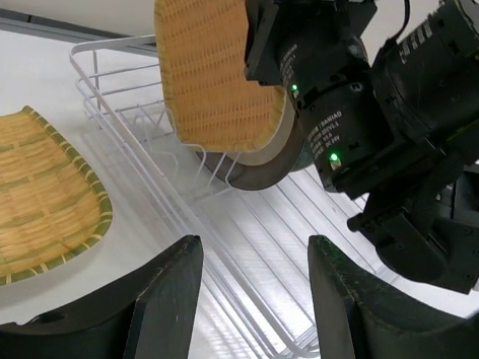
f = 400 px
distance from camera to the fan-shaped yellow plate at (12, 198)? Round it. 41 centimetres
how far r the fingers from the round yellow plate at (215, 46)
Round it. 30 centimetres
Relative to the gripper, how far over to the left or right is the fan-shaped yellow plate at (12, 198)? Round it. Left 26 centimetres
